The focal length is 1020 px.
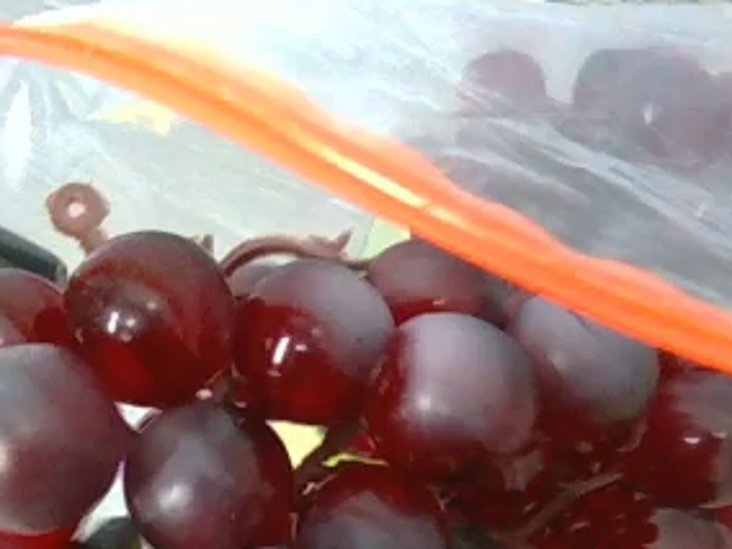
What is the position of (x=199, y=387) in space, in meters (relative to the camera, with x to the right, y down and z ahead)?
(-0.020, 0.014, 0.123)

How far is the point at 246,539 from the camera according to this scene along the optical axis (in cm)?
11.5

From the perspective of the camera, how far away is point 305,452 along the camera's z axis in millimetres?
128

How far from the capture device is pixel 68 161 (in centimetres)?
51.3

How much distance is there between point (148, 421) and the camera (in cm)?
12.0

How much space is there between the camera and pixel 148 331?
0.116 metres

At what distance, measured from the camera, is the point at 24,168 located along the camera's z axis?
53.3 centimetres

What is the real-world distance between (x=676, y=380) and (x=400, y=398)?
0.041 meters

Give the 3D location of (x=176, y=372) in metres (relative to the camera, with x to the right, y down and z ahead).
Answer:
(-0.022, 0.012, 0.119)

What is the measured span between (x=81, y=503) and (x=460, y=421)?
44 millimetres

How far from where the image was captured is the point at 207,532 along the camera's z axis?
11.3 centimetres

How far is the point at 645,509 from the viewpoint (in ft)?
0.433

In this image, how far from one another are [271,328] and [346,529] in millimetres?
26

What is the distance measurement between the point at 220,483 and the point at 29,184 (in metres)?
0.450

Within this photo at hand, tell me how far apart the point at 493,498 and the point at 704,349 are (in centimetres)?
3.7

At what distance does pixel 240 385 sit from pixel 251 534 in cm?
1.9

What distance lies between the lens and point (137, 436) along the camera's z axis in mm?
117

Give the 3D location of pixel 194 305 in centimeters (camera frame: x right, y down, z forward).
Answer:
(-2.0, 0.4, 12.0)
